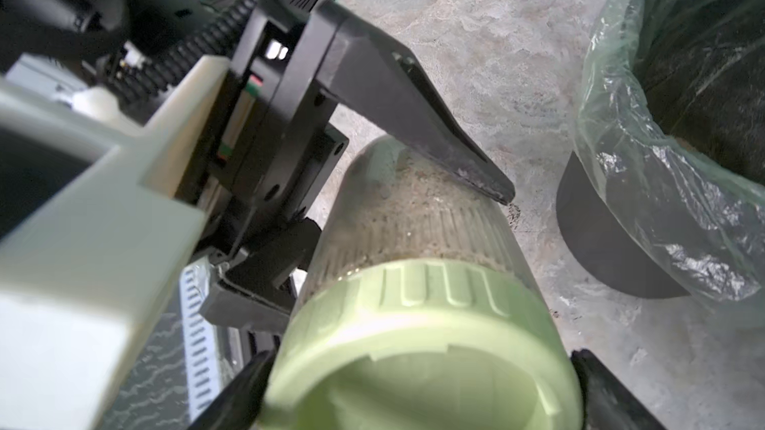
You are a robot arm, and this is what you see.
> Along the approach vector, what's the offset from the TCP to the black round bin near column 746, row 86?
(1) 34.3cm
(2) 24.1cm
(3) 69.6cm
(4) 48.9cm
(2)
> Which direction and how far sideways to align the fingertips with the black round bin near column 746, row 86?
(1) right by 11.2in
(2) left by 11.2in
(1)
